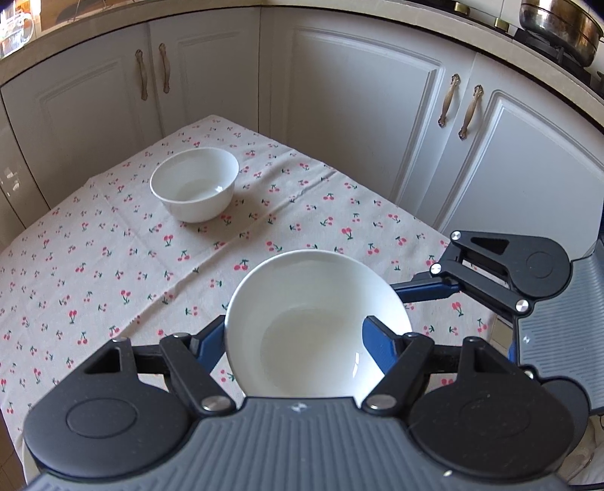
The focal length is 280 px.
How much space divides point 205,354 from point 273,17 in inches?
36.29

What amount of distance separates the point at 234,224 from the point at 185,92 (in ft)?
1.895

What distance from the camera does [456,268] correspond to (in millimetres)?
153

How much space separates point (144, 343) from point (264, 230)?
183mm

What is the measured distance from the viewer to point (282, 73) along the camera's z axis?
76.3 centimetres

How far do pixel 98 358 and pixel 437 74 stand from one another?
73.0 centimetres

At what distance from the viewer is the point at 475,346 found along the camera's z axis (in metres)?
0.081

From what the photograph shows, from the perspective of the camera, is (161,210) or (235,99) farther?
(235,99)

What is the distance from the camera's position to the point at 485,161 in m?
0.538

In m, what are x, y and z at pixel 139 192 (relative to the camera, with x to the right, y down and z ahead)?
(-0.237, -0.092, 0.361)

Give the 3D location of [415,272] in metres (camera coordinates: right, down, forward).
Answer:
(0.133, 0.020, 0.304)

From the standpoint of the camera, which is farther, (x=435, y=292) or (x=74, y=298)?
(x=74, y=298)

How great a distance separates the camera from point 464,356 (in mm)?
77

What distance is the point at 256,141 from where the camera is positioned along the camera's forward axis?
17.88 inches

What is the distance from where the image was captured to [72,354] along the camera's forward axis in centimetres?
21.1

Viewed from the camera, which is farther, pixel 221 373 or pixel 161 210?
pixel 161 210

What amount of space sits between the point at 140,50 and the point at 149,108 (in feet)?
0.566

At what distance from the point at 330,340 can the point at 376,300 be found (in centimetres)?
3.9

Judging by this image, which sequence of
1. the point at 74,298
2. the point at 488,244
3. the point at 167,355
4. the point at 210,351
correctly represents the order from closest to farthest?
the point at 167,355, the point at 210,351, the point at 488,244, the point at 74,298

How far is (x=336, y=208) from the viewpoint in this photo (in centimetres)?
35.9

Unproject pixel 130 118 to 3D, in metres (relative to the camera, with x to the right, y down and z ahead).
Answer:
(-0.437, -0.354, 0.570)

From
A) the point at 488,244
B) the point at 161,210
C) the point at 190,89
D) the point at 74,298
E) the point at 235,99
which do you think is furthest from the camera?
the point at 235,99

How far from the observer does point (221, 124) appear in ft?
1.601
